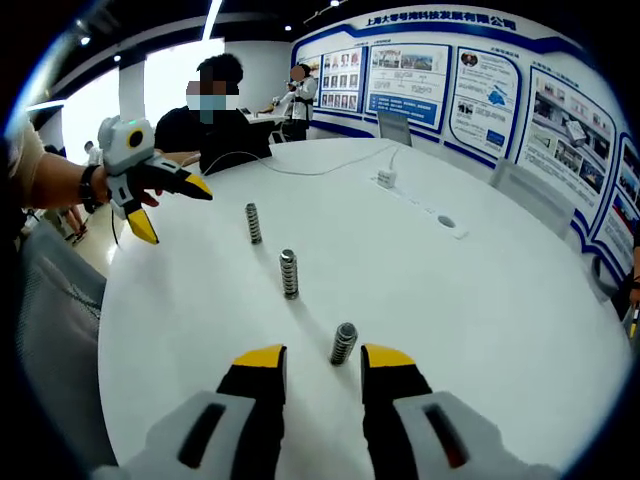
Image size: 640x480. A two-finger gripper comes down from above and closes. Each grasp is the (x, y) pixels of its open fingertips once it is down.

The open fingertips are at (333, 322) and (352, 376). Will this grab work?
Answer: Yes

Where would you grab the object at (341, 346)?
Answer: [[319, 341], [364, 354]]

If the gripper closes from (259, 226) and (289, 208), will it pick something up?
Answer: No

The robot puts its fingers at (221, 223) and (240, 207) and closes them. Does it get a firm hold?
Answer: No

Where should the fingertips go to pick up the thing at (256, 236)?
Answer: [[242, 231], [264, 220]]

